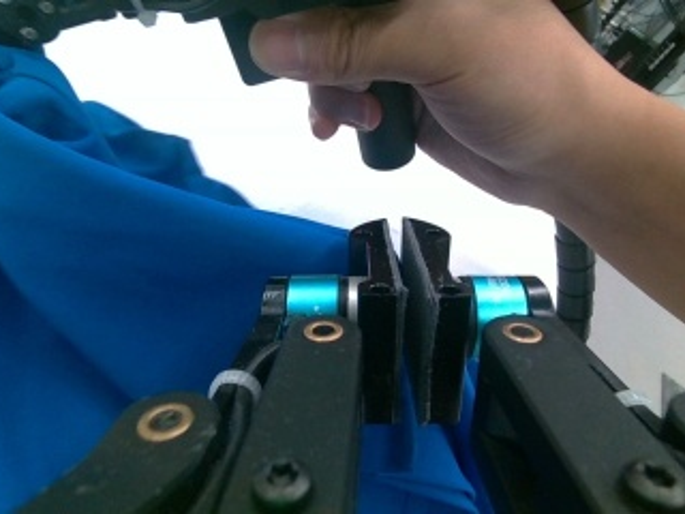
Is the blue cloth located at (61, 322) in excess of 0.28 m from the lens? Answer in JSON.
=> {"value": false}
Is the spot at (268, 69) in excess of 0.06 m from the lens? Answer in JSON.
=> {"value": true}
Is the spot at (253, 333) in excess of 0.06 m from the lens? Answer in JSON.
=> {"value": true}
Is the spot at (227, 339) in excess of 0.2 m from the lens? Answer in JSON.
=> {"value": false}
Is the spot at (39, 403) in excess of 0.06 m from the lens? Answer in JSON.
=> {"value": true}
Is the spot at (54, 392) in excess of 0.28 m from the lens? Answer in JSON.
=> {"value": false}
